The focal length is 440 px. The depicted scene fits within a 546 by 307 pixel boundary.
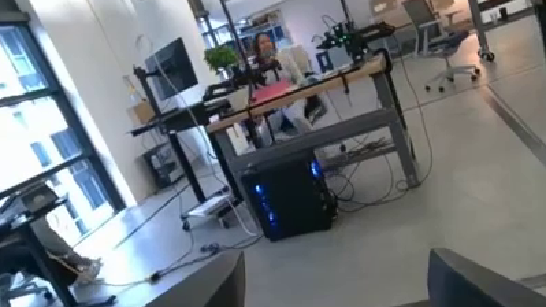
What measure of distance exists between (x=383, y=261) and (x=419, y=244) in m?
0.187

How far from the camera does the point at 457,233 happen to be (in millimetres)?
1989

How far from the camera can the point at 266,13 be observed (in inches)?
189.20

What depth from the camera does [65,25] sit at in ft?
14.923

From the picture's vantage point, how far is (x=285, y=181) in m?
2.739

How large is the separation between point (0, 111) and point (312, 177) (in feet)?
9.972

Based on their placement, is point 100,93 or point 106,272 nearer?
point 106,272

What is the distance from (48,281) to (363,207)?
2115 millimetres

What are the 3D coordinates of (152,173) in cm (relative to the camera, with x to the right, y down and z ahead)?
(-135.4, 23.3, 508.4)

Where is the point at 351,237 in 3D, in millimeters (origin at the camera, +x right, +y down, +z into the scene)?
(435, 469, 2415)

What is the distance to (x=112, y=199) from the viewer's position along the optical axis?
15.863 ft

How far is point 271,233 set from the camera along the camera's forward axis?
2.850 meters

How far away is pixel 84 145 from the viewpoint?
4700 millimetres

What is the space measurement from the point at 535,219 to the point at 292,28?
351.9 centimetres

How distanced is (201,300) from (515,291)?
5.6 cm

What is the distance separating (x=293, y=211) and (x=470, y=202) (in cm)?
104.7

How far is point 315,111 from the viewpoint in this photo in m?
2.954

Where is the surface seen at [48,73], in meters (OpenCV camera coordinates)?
(-2.209, -0.779, 4.558)

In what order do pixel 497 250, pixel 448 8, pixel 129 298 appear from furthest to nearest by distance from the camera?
pixel 448 8 → pixel 129 298 → pixel 497 250

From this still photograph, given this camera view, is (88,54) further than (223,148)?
Yes

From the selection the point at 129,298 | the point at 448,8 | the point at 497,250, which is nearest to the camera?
the point at 497,250

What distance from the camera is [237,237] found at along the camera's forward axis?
10.066 feet
